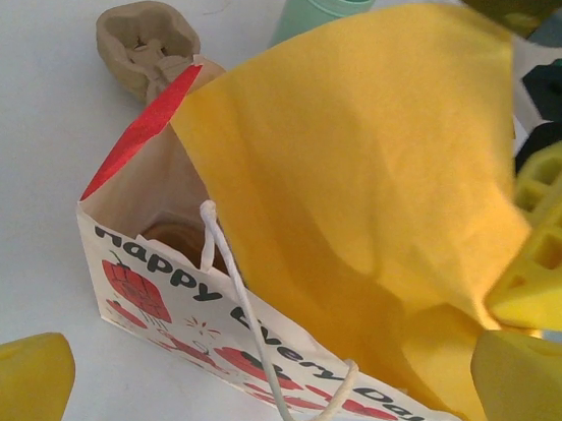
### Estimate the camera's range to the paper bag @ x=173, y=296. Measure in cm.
Looks like 20.8 centimetres.

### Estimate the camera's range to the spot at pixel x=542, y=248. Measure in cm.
13.3 centimetres, roughly.

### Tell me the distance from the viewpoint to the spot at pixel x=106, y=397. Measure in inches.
Somewhere near 14.2 inches.

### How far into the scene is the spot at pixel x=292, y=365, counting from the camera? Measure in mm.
The spot at pixel x=292, y=365 sits about 209 millimetres away.

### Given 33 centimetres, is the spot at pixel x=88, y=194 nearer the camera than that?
yes

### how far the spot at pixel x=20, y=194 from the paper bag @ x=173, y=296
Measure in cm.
Just about 30.2 centimetres.

